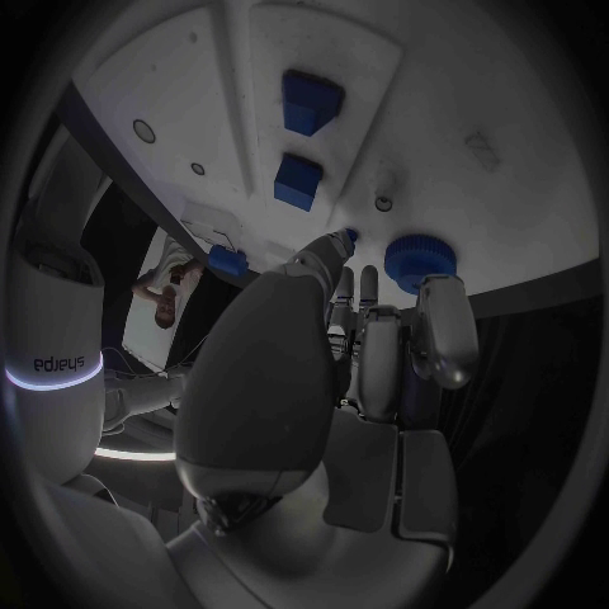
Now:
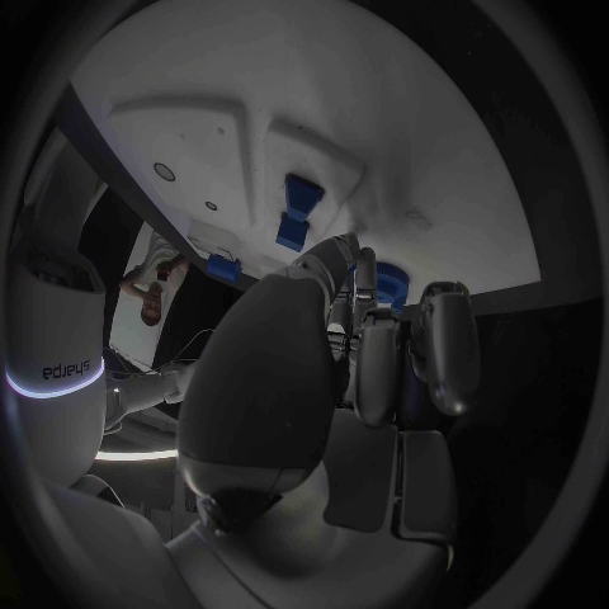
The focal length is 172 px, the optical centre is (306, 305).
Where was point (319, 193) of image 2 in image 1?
[335, 97]
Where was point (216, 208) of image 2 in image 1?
[203, 172]
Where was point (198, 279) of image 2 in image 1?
[212, 284]
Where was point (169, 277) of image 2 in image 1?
[182, 280]
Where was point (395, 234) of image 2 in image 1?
[447, 181]
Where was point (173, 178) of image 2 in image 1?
[153, 137]
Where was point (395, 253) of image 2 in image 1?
[443, 216]
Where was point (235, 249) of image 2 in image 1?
[235, 234]
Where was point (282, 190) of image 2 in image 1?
[279, 108]
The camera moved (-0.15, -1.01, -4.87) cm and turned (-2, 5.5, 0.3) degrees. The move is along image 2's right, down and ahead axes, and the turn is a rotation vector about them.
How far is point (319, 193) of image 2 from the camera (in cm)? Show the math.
Same point in image 1: (335, 97)
Lens distortion: too large to triangulate
Estimated depth ≈ 9.1 cm
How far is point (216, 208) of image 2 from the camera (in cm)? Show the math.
Same point in image 1: (203, 172)
Lens distortion: too large to triangulate
Estimated depth ≈ 13.7 cm
